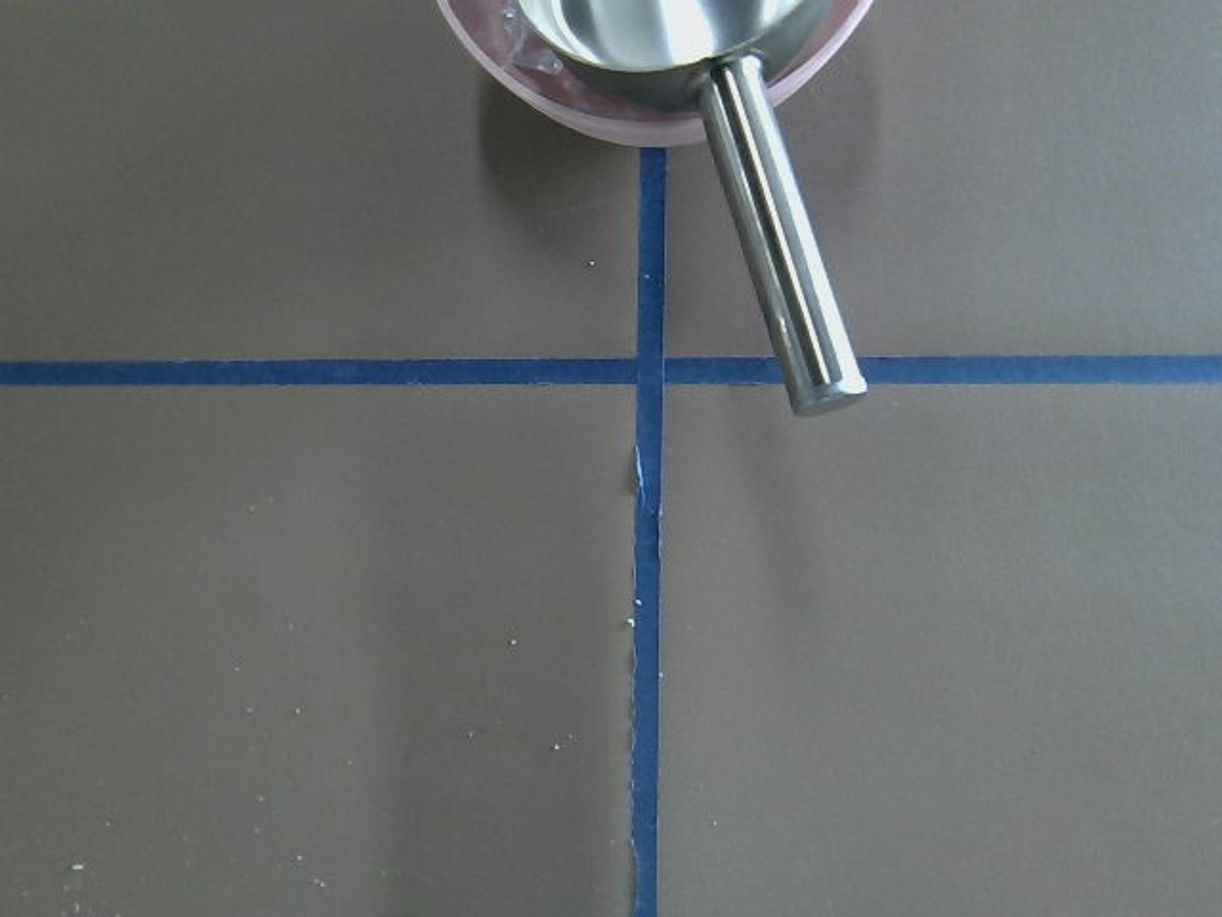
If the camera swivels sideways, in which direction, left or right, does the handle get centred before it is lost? Right
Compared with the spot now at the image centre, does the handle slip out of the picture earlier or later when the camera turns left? Earlier
